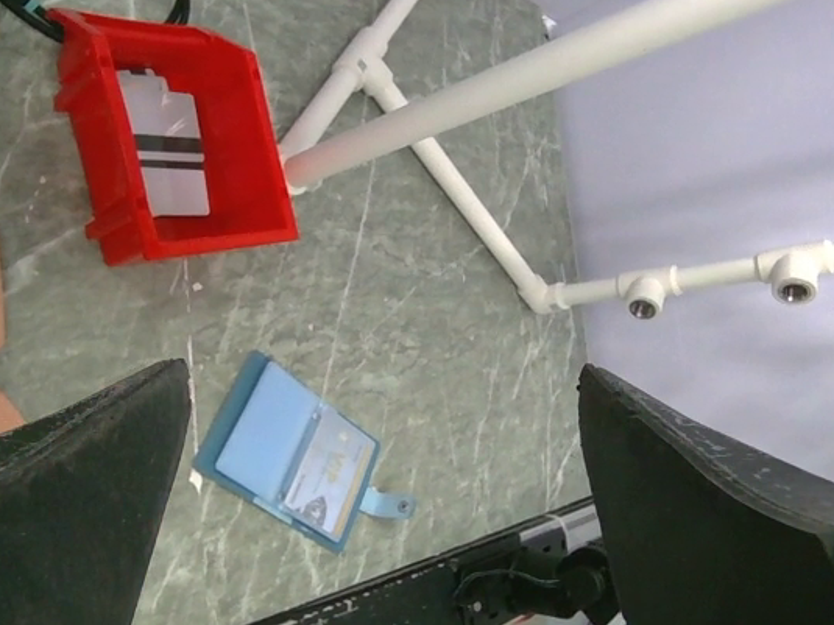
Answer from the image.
depth to the thin credit card at (320,501)	0.552 m
the thin credit card at (320,501) real-world length	0.092 m
